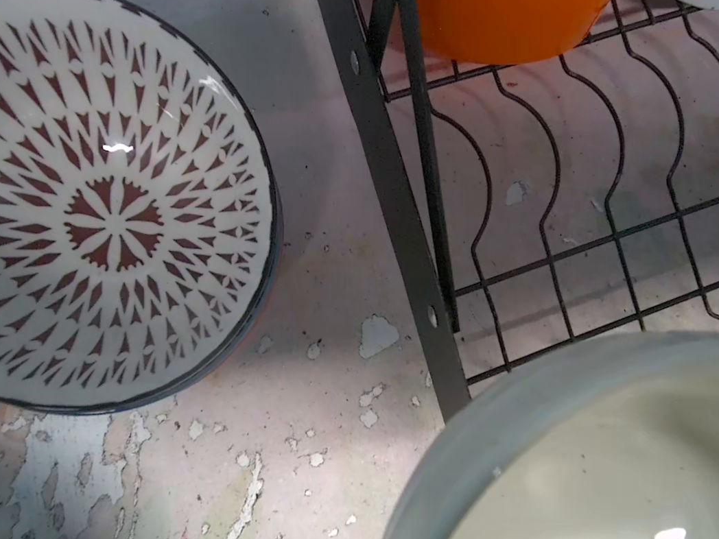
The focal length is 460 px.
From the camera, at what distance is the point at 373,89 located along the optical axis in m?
0.171

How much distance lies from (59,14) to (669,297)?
0.277 metres

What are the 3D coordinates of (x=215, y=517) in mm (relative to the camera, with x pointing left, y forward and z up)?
(67, 210, -108)

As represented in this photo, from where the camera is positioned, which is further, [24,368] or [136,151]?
[136,151]

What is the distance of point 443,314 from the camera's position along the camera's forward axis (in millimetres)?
159

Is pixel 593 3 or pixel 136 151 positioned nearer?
pixel 136 151

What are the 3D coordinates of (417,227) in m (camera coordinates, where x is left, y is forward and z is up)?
(-0.020, 0.161, 0.013)

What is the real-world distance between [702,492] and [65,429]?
24.3 cm

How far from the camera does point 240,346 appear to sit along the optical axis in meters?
0.222

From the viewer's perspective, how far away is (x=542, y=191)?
240mm

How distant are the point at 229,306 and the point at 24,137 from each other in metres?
0.091

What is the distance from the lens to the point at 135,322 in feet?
0.579

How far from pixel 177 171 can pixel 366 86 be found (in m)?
0.079

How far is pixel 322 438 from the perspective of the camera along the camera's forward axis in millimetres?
218

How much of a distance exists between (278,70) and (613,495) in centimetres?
22.3

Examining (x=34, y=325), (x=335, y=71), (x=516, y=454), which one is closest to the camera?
(x=516, y=454)

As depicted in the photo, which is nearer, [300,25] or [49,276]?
[49,276]

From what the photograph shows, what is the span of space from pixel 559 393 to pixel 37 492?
0.774ft

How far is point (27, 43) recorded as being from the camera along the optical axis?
0.498 ft

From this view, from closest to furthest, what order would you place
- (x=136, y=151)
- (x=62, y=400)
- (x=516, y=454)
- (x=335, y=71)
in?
(x=516, y=454) < (x=62, y=400) < (x=136, y=151) < (x=335, y=71)

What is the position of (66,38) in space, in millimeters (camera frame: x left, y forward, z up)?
(90, 153, 66)

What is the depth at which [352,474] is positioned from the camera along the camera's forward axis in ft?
0.712

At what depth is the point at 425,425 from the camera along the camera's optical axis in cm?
22.3
